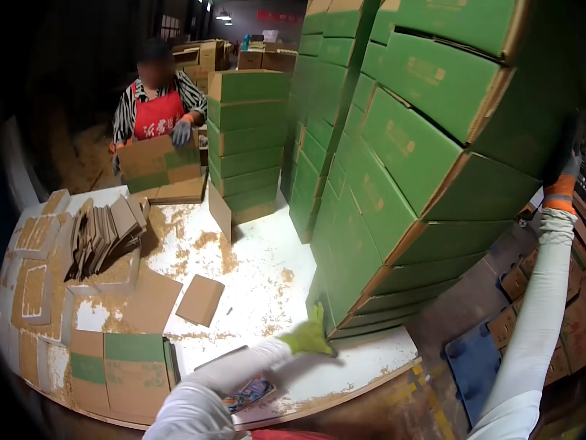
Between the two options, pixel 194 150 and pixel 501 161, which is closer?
pixel 501 161

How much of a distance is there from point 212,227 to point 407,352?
96.1 centimetres

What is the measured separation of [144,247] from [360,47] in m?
1.06

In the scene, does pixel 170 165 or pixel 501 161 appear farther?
pixel 170 165

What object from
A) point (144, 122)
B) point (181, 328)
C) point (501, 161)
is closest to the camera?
point (501, 161)

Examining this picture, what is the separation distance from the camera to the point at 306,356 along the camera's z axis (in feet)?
2.04

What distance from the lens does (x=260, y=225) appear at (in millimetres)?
1021

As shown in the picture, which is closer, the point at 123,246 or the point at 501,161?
the point at 501,161

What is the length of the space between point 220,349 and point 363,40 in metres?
0.97

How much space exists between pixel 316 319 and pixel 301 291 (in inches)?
12.09

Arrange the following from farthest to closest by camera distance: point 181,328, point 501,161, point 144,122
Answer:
1. point 144,122
2. point 181,328
3. point 501,161

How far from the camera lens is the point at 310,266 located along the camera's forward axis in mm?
896

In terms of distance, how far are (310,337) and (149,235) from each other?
2.691ft

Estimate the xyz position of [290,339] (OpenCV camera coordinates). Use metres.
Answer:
(-0.010, 0.254, 0.430)

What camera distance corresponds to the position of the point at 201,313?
2.221 ft

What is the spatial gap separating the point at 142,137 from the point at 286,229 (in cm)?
93.4

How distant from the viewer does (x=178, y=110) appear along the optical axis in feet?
3.37

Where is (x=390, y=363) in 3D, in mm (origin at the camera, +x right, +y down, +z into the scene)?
(329, 511, 619)

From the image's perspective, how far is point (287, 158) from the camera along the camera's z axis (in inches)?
39.70

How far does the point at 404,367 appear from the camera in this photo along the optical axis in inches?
23.56

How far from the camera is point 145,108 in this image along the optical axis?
0.92m

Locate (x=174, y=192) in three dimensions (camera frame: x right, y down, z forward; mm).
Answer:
(-607, -133, 1030)

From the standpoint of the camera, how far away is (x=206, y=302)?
2.340 feet
